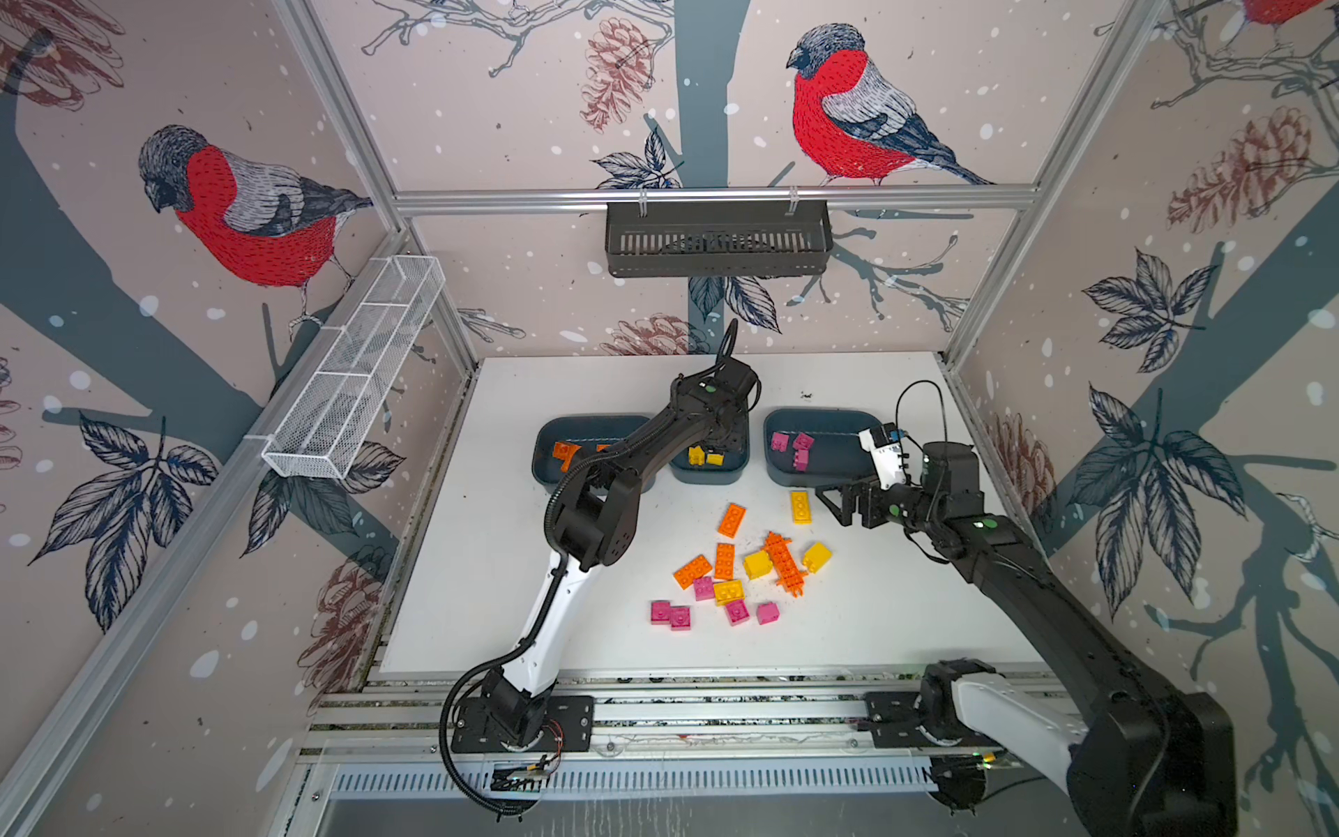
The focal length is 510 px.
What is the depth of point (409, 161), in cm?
93.3
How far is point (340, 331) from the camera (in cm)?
78.7
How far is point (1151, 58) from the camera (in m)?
0.753
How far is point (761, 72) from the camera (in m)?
0.838
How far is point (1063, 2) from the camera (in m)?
0.768
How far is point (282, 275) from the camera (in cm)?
73.3
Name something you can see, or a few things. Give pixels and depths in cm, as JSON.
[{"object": "orange long lego diagonal", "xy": [699, 567], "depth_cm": 89.9}, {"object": "pink lego", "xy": [803, 443], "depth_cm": 106.1}, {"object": "yellow square lego", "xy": [757, 566], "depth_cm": 88.5}, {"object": "white wire mesh shelf", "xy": [332, 423], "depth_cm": 72.9}, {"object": "yellow square lego", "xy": [815, 557], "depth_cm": 89.7}, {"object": "yellow lego", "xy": [731, 591], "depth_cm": 87.2}]
